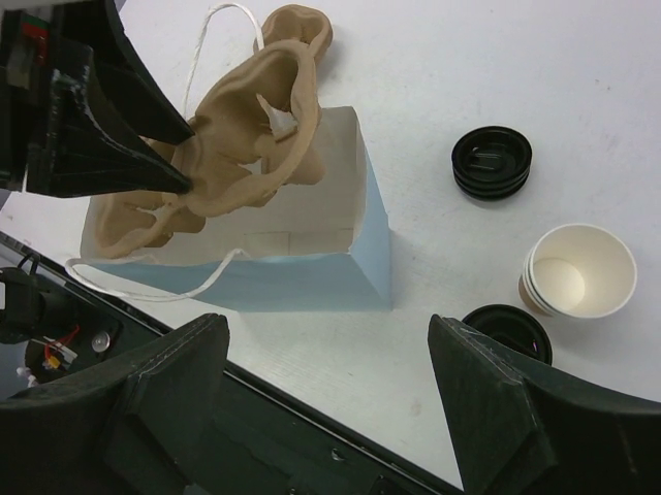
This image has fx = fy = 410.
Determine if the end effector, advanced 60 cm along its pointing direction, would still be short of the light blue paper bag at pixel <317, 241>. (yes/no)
No.

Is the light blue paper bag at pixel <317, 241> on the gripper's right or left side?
Left.

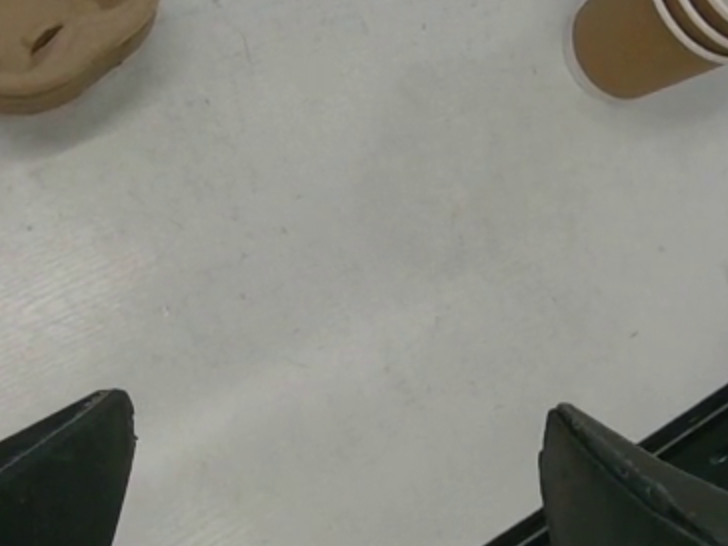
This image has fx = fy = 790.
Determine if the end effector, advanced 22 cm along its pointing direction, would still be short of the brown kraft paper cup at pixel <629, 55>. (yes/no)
Yes.

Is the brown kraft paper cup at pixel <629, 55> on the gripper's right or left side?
Right.

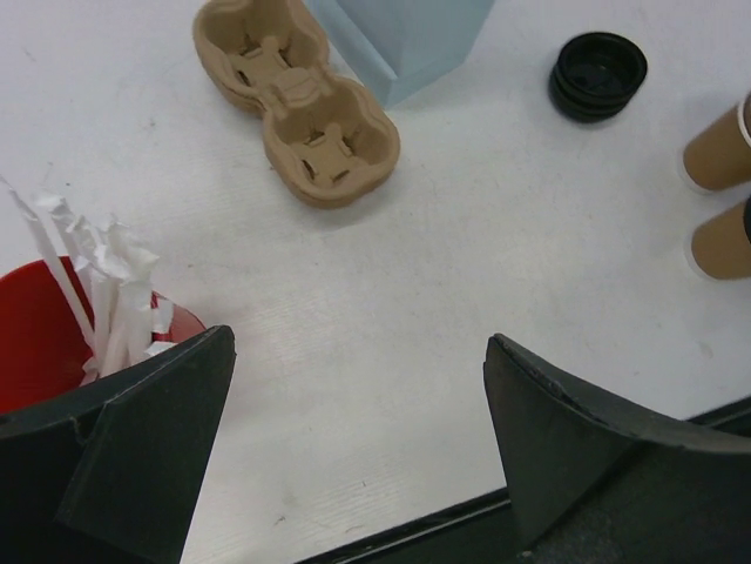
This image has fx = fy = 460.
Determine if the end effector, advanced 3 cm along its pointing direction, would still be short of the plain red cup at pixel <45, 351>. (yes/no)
Yes.

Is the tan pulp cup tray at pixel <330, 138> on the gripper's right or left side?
Left.

